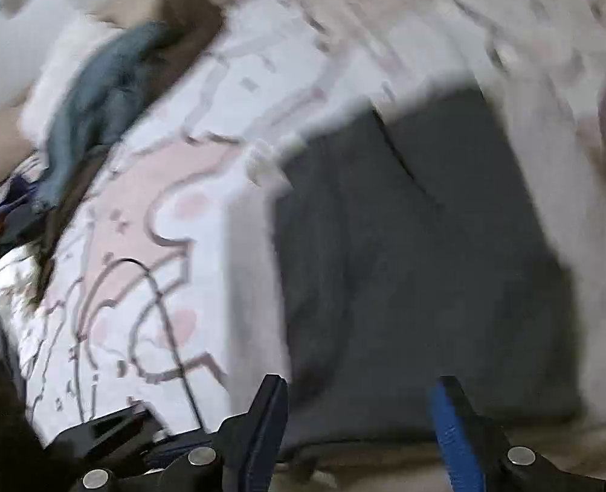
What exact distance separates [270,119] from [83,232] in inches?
17.34

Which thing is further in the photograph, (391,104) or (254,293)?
(391,104)

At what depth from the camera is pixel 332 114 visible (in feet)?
1.396

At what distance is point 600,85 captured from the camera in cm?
27.1

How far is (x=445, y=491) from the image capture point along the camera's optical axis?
0.161 meters

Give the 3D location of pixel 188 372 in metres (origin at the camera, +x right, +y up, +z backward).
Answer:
(-0.124, -0.129, -0.365)

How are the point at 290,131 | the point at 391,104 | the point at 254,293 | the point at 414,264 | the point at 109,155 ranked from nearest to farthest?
the point at 414,264
the point at 254,293
the point at 391,104
the point at 290,131
the point at 109,155

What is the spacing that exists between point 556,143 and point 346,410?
24.7 centimetres

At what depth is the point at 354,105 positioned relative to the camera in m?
0.414

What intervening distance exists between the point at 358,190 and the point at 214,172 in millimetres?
298

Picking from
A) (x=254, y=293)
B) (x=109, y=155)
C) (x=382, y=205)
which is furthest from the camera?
(x=109, y=155)

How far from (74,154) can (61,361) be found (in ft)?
1.461

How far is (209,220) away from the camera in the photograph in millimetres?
452

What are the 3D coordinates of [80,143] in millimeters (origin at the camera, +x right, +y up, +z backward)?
(-504, 238, -706)

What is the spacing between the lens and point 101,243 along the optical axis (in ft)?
1.911

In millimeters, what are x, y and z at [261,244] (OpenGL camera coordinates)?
(-32, 2, -289)

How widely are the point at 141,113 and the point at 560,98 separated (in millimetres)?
734

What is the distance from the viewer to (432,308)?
0.189 metres

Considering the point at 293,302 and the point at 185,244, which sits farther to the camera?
the point at 185,244

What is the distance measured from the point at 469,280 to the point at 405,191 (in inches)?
2.88

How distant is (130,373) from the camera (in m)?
0.411

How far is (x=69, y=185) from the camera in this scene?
2.335 ft

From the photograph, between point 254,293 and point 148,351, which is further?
point 148,351
